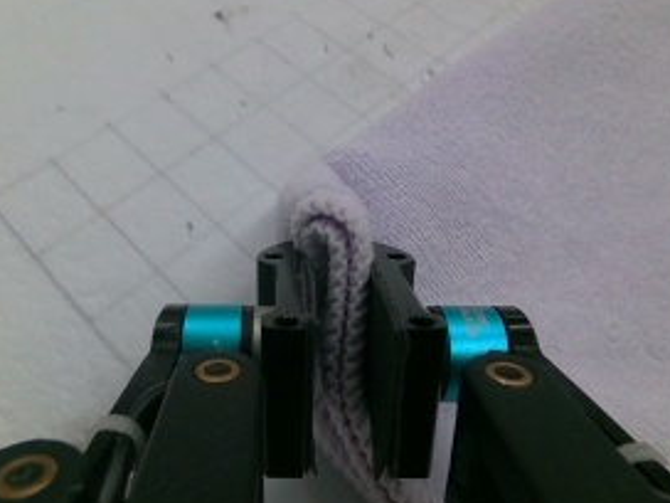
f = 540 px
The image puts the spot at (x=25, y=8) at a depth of 174 mm.
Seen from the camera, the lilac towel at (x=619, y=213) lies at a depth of 154 mm.
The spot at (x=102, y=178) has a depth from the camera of 141 mm.
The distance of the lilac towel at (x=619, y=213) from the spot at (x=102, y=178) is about 142 mm.
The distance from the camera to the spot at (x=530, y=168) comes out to 162 mm.
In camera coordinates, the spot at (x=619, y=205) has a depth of 157 mm.
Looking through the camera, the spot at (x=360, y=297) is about 95 mm away.
